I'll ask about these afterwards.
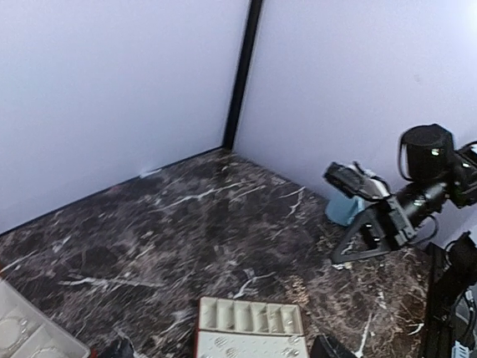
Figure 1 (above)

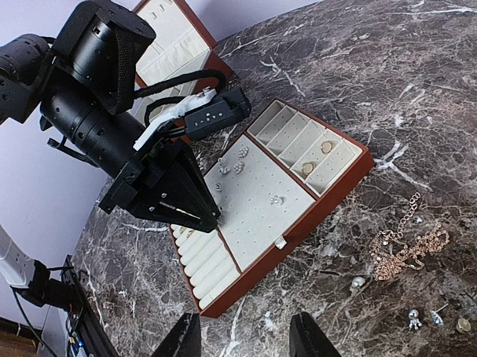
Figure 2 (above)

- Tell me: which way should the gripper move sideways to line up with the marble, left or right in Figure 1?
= left
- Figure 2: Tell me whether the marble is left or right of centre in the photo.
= right
